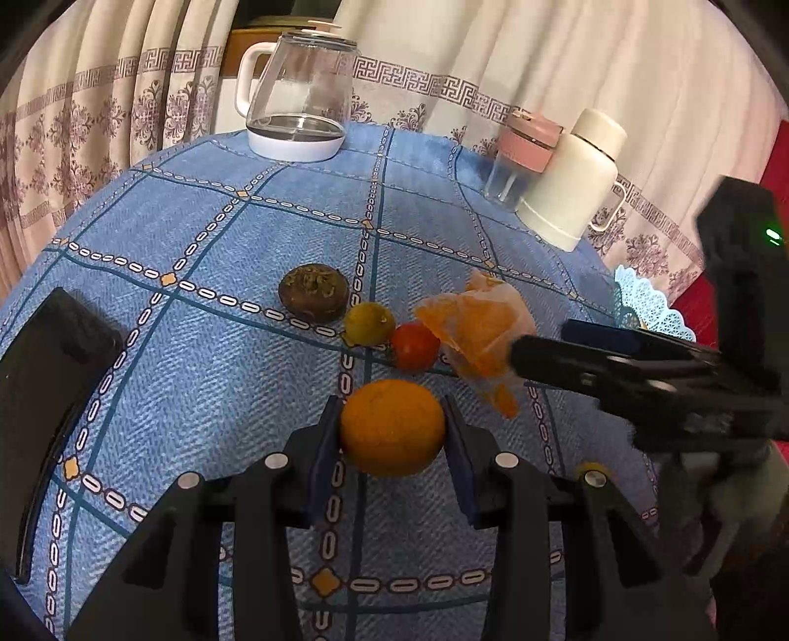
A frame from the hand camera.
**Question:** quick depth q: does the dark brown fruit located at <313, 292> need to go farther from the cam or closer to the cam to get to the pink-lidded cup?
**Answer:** farther

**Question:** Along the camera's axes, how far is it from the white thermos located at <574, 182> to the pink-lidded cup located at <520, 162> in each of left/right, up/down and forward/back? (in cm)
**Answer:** left 8.8; up 2.4; forward 1.3

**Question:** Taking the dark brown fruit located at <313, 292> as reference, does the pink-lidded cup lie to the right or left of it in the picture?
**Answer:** right

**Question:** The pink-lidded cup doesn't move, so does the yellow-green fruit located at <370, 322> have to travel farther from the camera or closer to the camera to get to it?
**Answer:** farther

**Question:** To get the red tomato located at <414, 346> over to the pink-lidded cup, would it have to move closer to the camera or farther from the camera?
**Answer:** farther

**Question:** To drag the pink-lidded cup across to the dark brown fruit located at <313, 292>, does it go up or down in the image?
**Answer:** down

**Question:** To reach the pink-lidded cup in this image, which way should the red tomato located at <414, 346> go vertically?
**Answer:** up

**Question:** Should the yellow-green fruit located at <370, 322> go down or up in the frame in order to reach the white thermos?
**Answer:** up

